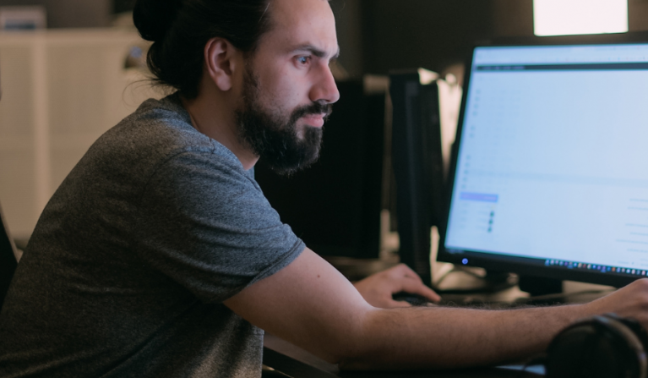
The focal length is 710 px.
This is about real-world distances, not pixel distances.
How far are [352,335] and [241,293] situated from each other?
147 millimetres

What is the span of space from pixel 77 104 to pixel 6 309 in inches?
131

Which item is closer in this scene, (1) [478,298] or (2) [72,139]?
(1) [478,298]

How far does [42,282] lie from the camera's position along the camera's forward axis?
1019mm

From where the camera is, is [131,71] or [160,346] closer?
[160,346]

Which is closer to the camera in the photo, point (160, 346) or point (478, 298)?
point (160, 346)

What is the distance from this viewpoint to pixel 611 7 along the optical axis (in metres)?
2.55

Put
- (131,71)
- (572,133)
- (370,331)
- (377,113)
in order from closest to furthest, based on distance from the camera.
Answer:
(370,331) < (572,133) < (377,113) < (131,71)

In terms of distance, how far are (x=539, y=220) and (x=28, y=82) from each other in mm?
3705

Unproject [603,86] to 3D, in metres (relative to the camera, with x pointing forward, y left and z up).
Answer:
(1.10, -0.44, 0.16)

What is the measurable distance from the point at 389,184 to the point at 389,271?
29.5 inches

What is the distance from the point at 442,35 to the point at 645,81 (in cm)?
255

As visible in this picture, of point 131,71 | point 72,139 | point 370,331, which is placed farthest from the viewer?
point 72,139

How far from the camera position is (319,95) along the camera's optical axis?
1.16m

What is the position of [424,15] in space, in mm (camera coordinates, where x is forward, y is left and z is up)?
(3580, -510, 878)

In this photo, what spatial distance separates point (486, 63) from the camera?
124 cm

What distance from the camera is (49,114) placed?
4.18 m

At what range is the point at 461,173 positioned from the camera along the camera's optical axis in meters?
1.25

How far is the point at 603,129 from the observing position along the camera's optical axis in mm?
1096

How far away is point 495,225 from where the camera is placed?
47.3 inches

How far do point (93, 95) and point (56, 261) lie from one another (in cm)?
338

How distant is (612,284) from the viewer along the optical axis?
105 cm

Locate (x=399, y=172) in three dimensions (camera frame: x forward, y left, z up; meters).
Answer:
(1.42, -0.15, 0.03)
